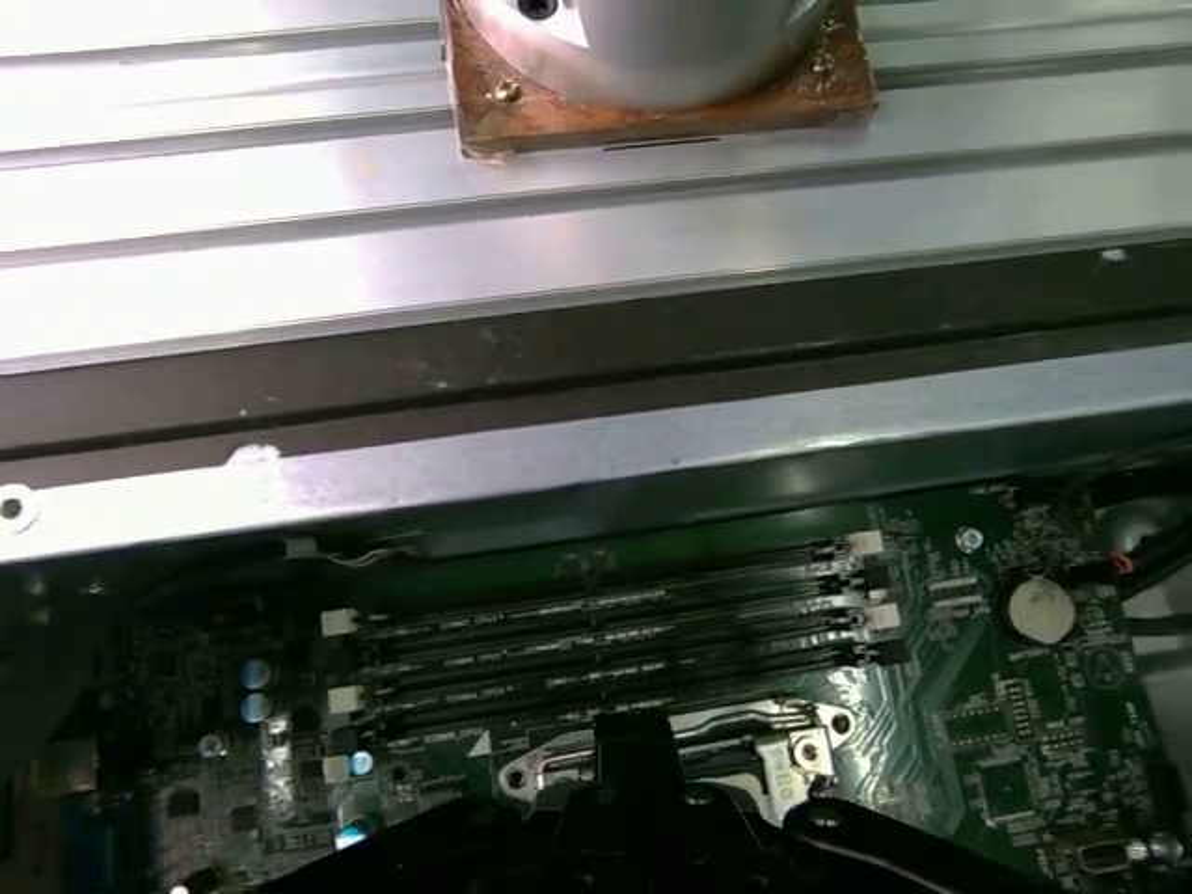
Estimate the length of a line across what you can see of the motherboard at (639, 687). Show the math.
True size ≈ 30.0 cm
Opposite edges: (112, 690), (1142, 685)
Size in pixels = √((1142 - 112)² + (690 - 685)²) = 1030 px
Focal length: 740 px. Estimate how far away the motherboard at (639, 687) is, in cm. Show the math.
Distance = focal length · true size / size in pixels = 740 · 30.0 / 1030 = 21.6 cm
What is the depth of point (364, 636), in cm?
20.5
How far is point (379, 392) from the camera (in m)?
0.073
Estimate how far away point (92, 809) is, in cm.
19.2
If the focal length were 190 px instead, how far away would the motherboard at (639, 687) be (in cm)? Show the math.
Distance = focal length · true size / size in pixels = 190 · 30.0 / 1030 = 5.5 cm
